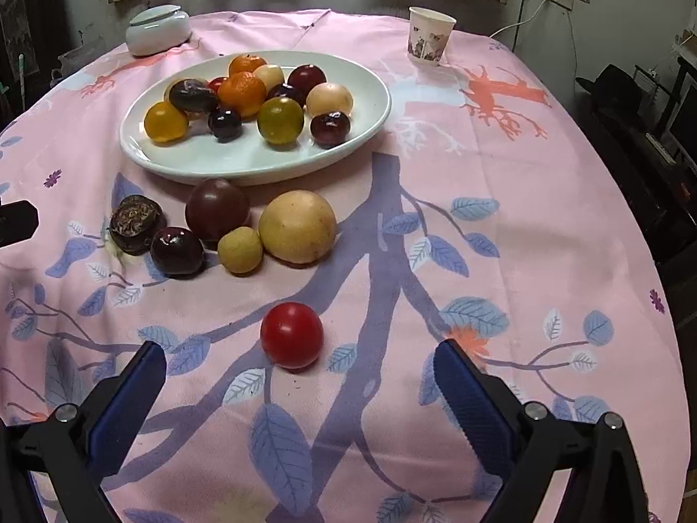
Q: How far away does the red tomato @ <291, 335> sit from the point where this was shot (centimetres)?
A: Roughly 14.0 cm.
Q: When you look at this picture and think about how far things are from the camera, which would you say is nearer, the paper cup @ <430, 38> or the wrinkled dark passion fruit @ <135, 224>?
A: The wrinkled dark passion fruit is closer.
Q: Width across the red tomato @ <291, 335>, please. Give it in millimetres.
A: 29 mm wide.
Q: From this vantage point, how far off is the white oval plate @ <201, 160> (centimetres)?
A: Its depth is about 25.1 cm.
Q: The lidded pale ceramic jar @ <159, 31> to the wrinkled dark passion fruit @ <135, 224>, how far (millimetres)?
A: Close to 504 mm.
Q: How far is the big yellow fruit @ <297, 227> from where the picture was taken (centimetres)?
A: 17.7 cm.
